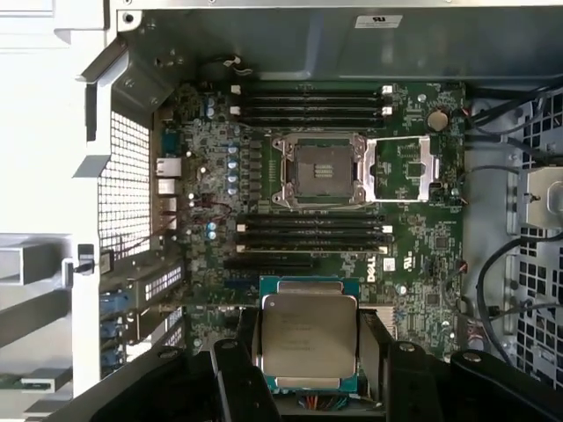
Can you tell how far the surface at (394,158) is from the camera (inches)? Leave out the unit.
13.9
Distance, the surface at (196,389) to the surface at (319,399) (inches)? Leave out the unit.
10.9
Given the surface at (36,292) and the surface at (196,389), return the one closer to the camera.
surface at (196,389)
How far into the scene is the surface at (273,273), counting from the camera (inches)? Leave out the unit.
14.1
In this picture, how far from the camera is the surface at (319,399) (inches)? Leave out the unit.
13.3
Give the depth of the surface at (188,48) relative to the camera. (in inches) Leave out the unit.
11.1
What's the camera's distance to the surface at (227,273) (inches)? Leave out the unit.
14.2
